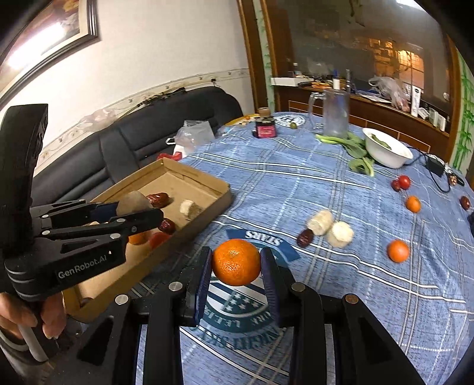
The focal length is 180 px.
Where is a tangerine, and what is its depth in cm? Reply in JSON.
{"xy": [236, 262], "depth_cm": 11.0}
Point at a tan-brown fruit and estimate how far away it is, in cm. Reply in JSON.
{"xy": [132, 201], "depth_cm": 14.6}
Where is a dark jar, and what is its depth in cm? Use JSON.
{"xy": [265, 126], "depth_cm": 46.1}
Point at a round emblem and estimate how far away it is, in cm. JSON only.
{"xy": [237, 299], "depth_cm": 18.0}
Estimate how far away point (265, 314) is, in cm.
16.2
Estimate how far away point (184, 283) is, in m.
0.083
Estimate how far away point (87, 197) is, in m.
0.815
